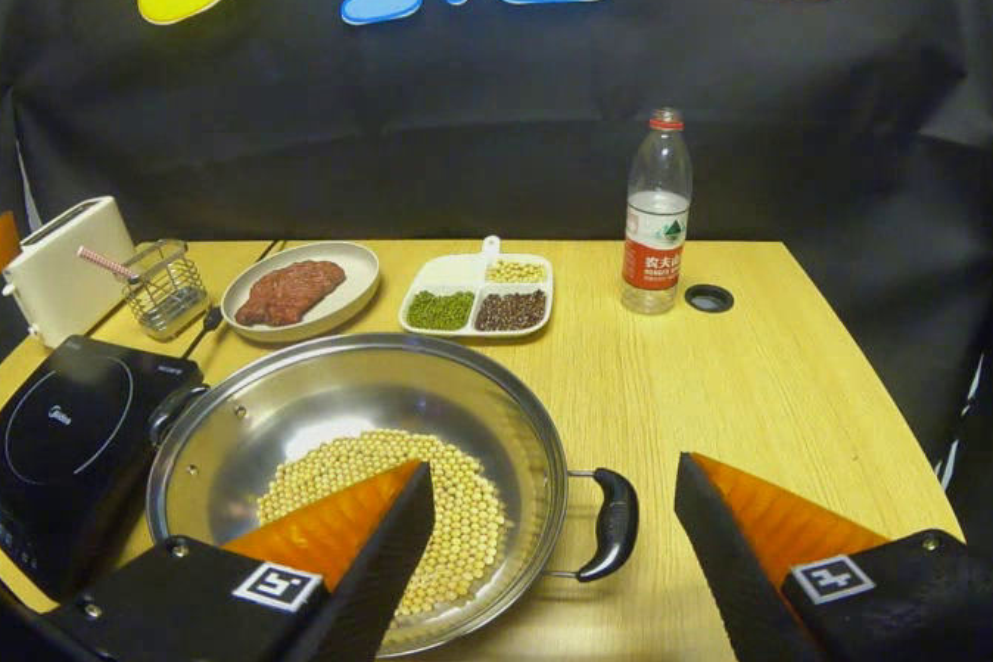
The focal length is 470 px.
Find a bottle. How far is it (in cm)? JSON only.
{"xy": [657, 171], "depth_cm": 41.7}
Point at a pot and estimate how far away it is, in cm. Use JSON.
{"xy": [344, 385], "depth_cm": 33.8}
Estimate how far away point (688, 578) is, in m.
0.22
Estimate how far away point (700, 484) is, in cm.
12.2
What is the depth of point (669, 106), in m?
0.54
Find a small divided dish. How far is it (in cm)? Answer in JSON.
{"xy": [455, 274], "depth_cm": 55.2}
